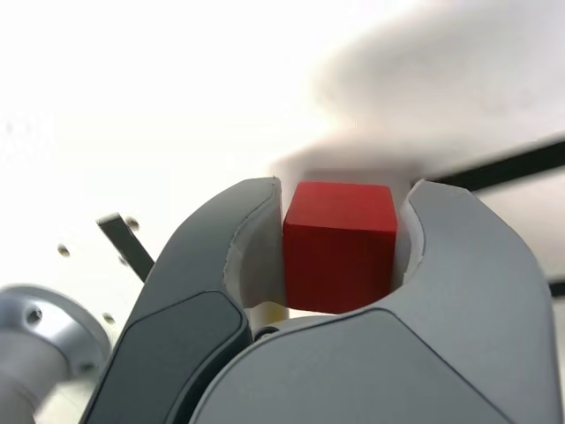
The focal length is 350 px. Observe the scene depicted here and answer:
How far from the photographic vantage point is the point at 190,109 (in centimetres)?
17.8

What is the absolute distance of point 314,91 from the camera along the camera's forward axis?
16.5 centimetres

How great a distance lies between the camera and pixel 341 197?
142 mm

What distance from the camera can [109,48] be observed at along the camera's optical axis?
16.8 cm

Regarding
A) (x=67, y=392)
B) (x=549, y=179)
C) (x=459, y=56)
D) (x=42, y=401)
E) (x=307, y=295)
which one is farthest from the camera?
(x=67, y=392)

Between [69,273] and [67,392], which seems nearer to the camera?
[69,273]

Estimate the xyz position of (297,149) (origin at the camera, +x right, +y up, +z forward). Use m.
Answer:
(0.009, 0.033, 0.181)

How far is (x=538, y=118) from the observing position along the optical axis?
15.8cm

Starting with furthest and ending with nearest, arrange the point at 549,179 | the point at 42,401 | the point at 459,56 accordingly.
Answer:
the point at 42,401
the point at 549,179
the point at 459,56

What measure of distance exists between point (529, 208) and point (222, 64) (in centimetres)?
17.4

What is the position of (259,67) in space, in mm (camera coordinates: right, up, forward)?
(-10, 69, 164)

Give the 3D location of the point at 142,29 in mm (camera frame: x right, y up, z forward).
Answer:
(-65, 87, 162)

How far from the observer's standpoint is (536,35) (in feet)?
0.467

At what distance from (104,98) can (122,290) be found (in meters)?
0.140

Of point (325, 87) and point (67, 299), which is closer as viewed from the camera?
point (325, 87)

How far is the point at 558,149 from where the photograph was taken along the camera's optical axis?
6.42 inches

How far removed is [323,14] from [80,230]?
19.9 centimetres

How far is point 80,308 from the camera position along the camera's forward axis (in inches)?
10.54

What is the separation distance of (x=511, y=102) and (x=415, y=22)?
0.191ft

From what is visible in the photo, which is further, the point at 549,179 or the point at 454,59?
the point at 549,179

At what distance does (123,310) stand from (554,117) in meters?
0.294

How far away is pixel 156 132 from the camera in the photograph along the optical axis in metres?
0.187

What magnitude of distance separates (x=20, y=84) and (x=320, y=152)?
166mm
